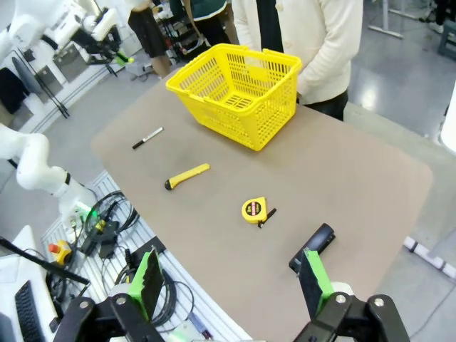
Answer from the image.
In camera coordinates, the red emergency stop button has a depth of 82.4 centimeters.
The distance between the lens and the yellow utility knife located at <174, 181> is 74.5 centimeters.
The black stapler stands 5.5 centimeters high.
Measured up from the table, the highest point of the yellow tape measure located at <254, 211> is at 2.3 centimeters.
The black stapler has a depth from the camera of 48.9 centimeters.
